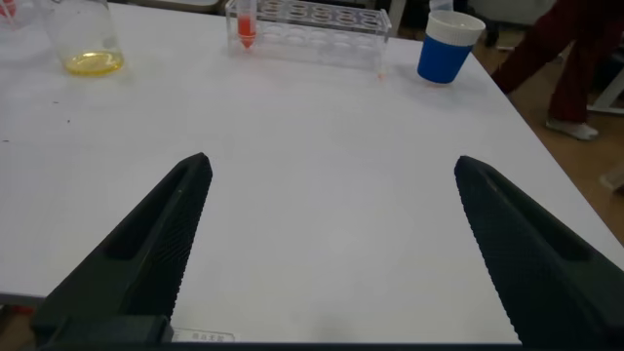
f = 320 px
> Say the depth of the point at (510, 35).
3021 millimeters
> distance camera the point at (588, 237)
296 millimeters
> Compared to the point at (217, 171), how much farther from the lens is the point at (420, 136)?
76 millimeters
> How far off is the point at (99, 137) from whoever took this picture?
333 millimeters
